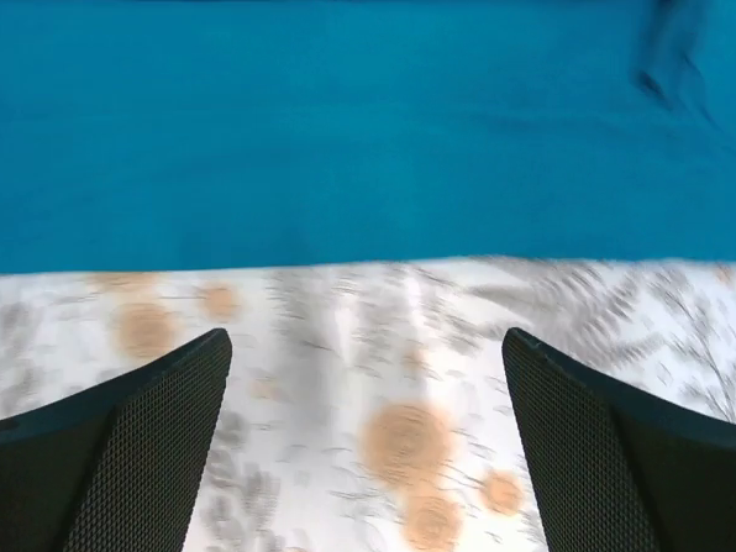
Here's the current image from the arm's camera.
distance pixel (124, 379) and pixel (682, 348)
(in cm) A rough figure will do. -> ~27 centimetres
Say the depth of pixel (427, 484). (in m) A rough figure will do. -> Somewhere near 0.24 metres.
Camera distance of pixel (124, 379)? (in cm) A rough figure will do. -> Roughly 10 centimetres from the viewpoint.
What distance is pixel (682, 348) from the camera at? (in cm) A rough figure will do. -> I'd say 26 centimetres.
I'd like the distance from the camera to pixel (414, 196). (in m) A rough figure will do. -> Roughly 0.25 metres.
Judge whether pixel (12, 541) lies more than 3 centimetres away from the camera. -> Yep.
